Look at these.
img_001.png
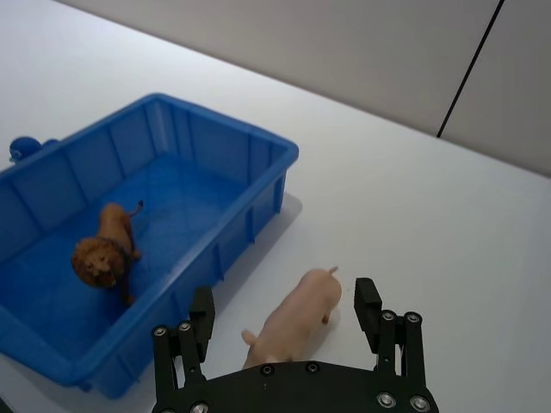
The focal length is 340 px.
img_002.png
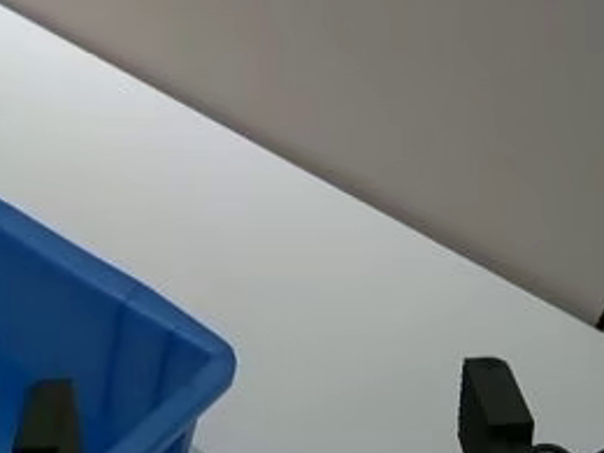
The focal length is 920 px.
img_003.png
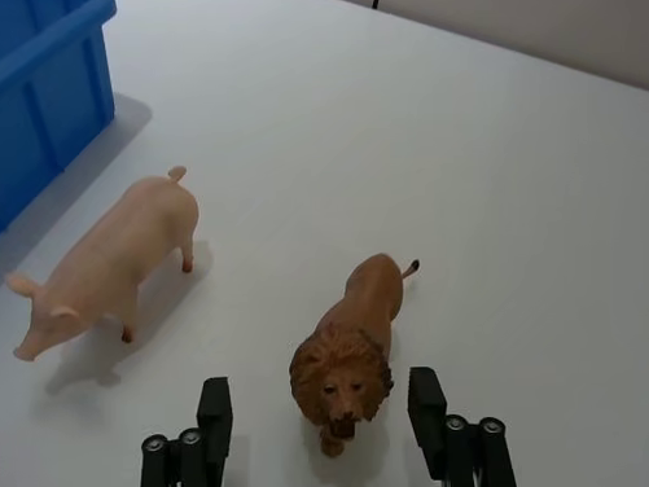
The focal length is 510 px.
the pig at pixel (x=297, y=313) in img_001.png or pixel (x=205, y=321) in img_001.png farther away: the pig at pixel (x=297, y=313) in img_001.png
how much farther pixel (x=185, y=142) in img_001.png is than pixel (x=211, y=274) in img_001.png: 11.1 centimeters
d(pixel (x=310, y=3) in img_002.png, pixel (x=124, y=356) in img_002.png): 27.7 centimeters
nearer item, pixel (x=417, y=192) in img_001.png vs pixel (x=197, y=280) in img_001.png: pixel (x=197, y=280) in img_001.png
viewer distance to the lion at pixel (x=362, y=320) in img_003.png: 17.5 centimeters
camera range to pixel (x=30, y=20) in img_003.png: 28.4 centimeters
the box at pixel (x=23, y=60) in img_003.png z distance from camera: 21.8 centimeters
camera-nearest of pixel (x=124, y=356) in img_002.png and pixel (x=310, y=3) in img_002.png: pixel (x=124, y=356) in img_002.png
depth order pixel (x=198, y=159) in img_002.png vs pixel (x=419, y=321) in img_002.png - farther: pixel (x=198, y=159) in img_002.png
